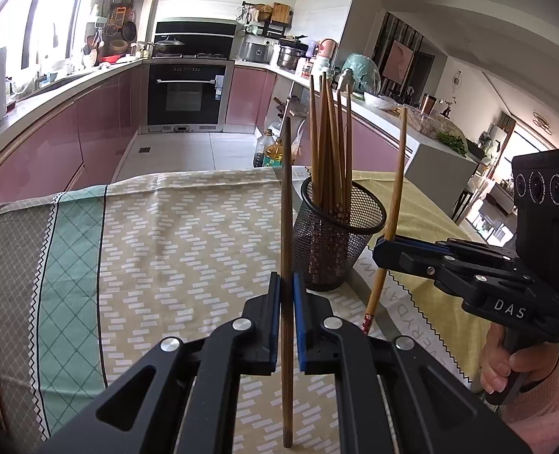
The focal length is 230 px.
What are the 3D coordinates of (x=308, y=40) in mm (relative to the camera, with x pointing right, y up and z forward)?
(247, 1650, 1566)

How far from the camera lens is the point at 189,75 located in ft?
5.690

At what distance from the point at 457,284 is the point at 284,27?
3.016m

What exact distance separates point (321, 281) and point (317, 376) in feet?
0.330

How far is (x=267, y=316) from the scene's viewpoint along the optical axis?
8.6cm

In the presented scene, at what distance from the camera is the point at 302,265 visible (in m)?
0.237

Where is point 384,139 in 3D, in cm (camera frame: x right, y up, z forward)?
(40.9, 33.9, 79.7)

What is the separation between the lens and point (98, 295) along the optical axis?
174mm

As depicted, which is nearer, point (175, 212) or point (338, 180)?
point (338, 180)

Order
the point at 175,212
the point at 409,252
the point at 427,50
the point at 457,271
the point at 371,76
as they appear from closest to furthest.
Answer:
the point at 457,271
the point at 409,252
the point at 175,212
the point at 371,76
the point at 427,50

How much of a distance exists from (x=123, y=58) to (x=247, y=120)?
58.79 inches

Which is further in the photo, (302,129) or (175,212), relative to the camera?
(302,129)

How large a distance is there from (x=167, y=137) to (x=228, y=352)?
7.831ft

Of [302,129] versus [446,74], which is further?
[446,74]

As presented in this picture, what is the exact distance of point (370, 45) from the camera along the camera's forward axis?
234.4cm

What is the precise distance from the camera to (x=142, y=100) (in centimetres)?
171.2

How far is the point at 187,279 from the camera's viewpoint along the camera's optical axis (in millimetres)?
222

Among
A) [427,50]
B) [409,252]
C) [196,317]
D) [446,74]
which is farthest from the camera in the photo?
[446,74]

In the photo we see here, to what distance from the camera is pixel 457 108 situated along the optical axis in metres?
3.342

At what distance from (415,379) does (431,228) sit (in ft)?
1.451

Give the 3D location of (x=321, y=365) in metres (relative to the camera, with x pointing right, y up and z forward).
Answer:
(0.014, -0.046, 0.067)

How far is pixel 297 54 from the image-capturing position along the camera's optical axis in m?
1.633

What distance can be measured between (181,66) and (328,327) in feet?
7.776
